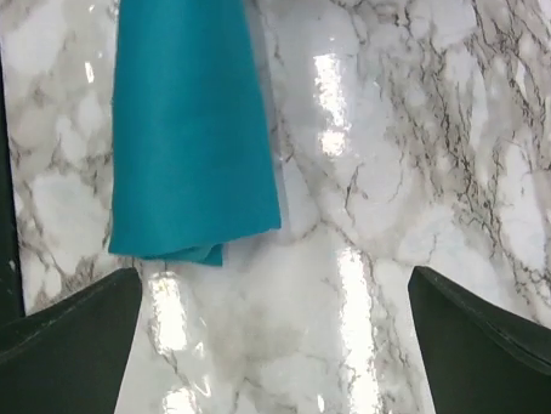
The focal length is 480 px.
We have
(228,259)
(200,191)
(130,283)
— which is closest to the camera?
(130,283)

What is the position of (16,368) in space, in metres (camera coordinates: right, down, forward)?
(-0.046, 0.028, 0.084)

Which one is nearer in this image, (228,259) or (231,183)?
(231,183)

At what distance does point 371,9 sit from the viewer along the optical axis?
0.906 ft

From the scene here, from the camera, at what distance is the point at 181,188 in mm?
219

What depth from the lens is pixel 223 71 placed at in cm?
22.7

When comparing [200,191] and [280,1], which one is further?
[280,1]

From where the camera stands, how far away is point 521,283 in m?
0.273

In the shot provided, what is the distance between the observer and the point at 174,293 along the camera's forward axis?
273 millimetres

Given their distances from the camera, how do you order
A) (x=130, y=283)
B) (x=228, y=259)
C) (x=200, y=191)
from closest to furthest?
(x=130, y=283) < (x=200, y=191) < (x=228, y=259)

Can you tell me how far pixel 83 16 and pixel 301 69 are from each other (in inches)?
5.06

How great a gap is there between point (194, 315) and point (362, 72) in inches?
6.68

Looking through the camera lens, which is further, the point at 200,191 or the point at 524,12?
the point at 524,12

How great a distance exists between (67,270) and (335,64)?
193 mm

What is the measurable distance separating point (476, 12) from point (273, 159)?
5.81 inches

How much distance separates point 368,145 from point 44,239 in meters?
0.193

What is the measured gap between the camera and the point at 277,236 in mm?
274

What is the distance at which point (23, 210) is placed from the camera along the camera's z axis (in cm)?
27.4

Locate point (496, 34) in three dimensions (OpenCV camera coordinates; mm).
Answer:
(131, -102, 276)

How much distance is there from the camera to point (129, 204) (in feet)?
0.731

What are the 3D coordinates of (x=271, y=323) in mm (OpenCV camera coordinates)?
(-2, 67, 273)

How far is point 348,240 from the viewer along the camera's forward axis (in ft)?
0.898

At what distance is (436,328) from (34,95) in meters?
0.254
